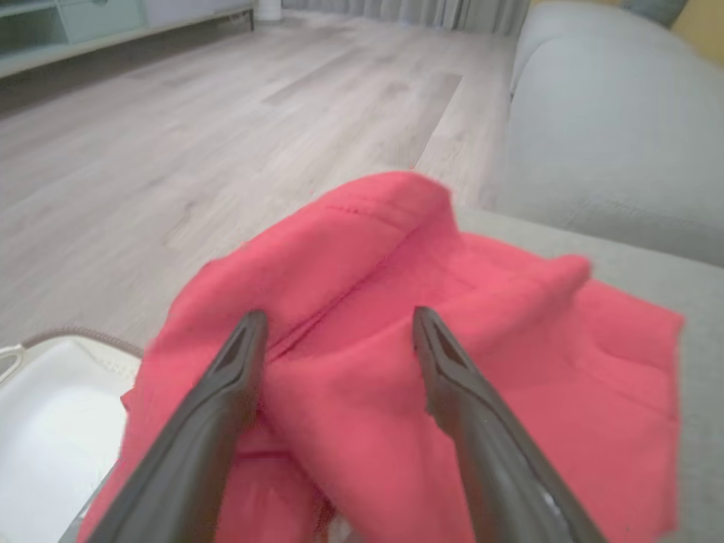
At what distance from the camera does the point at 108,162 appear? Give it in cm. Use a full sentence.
The distance between the lens and the point at 108,162 is 108.5 cm.
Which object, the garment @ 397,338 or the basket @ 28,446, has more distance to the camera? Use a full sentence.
Of the garment @ 397,338 and the basket @ 28,446, the more remote from the camera is the basket.
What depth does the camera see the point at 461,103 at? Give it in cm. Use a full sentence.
Along the camera's viewing axis, the point at 461,103 is 170.6 cm out.
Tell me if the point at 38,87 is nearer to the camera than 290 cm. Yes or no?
Yes.
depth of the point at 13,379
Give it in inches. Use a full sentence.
In this image, the depth of the point at 13,379 is roughly 17.0 in.
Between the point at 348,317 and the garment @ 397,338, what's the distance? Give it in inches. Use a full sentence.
Between the point at 348,317 and the garment @ 397,338, the distance is 0.6 in.
